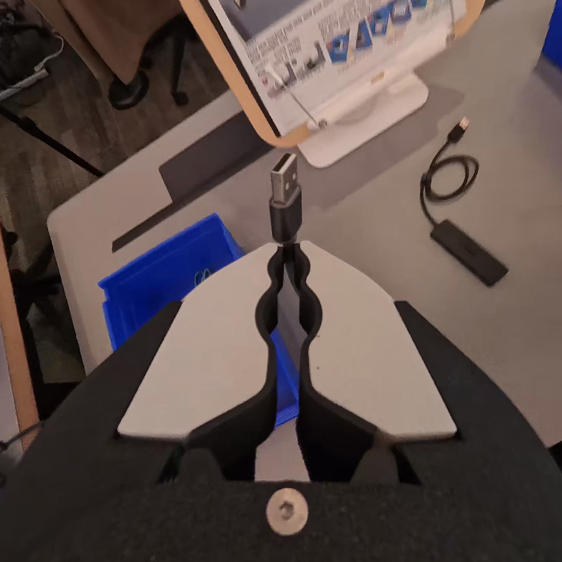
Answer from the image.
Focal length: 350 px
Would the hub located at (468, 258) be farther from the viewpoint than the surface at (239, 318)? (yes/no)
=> Yes
